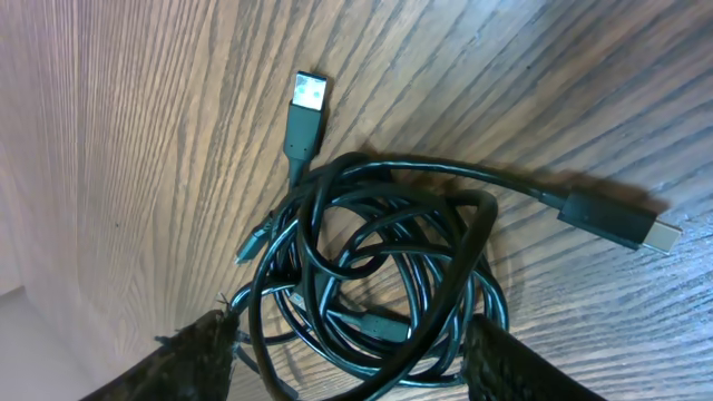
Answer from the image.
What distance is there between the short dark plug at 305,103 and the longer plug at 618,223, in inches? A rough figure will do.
Measured point to point, the short dark plug at 305,103 and the longer plug at 618,223 are 5 in apart.

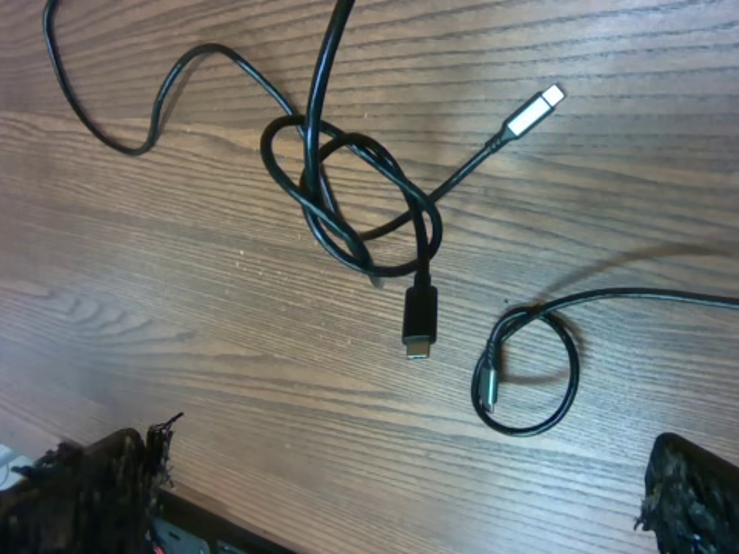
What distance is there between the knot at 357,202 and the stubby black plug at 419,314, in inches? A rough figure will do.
Measured point to point, the knot at 357,202 and the stubby black plug at 419,314 are 5 in apart.

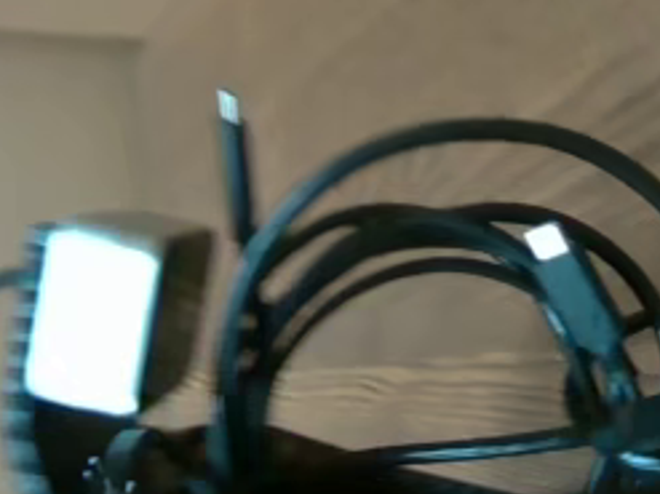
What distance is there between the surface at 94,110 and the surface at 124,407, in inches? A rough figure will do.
Measured point to point, the surface at 94,110 and the surface at 124,407 are 35 in apart.

